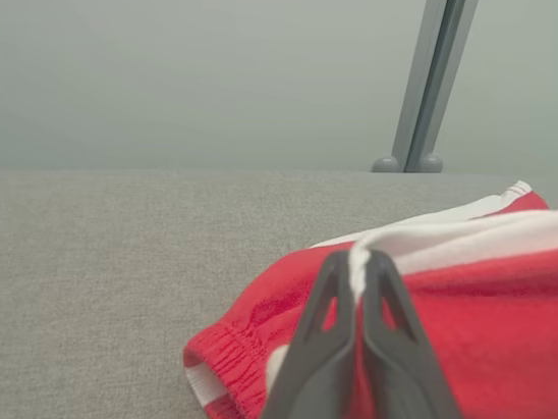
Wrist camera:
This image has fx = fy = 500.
(1) More than 120 centimetres between the camera and pixel <399, 153>?
Solution: No
(2) Camera-to-pixel <1, 230> range?
Solution: Around 31.6 centimetres
(3) Of the two, pixel <93, 56> and pixel <106, 189>, which is closest to the camera?
Solution: Pixel <106, 189>
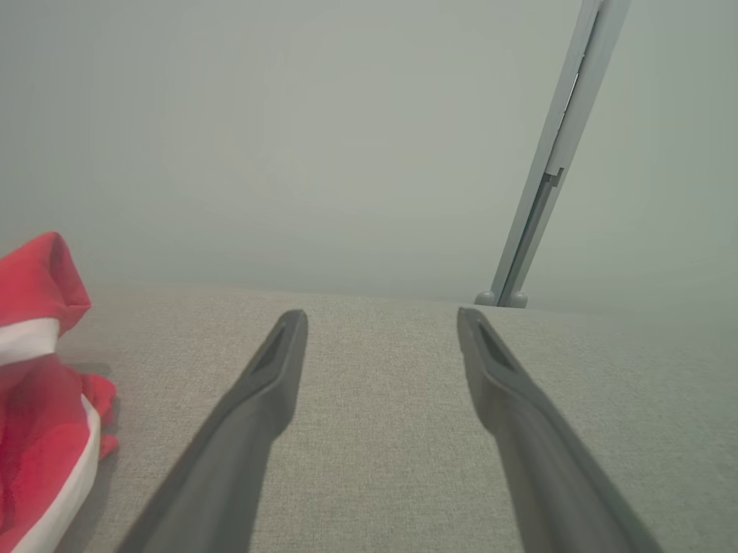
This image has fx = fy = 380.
(4) More than 5 centimetres between the camera and pixel <509, 448>?
Solution: Yes
(5) Camera-to-pixel <288, 100> range?
Solution: Around 59.2 centimetres
(6) Of the two, pixel <487, 355> and pixel <101, 456>, which is closest to the camera?
Solution: Pixel <487, 355>
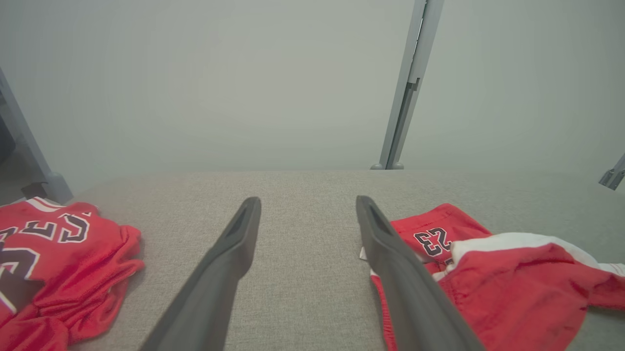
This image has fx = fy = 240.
(7) More than 42 centimetres between the camera and pixel <325, 293>?
Solution: No
(8) Camera-to-pixel <466, 144> range?
Solution: Around 79.7 centimetres
(9) Of the two, pixel <544, 27> and pixel <109, 270>, which is closest to the camera?
Solution: Pixel <109, 270>
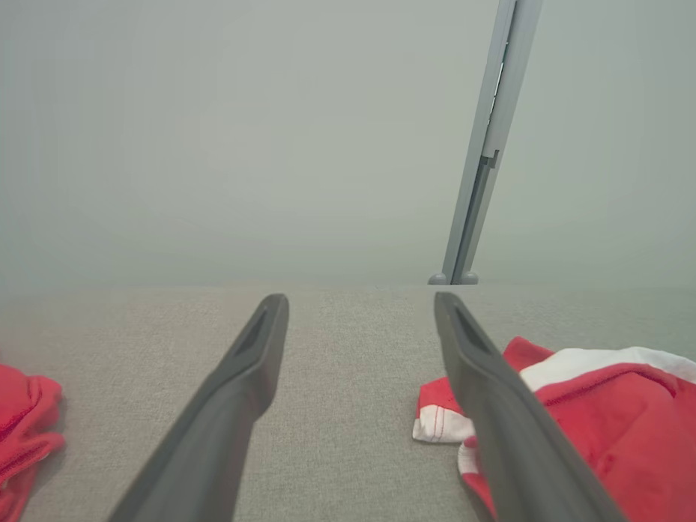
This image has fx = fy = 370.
(10) More than 30 centimetres between the camera and pixel <151, 298>?
Solution: Yes
(11) Camera-to-pixel <135, 452> range?
Solution: Around 23.3 centimetres
(12) Of the two, pixel <433, 353> and pixel <404, 37>, which is closest to the camera?
Solution: Pixel <433, 353>
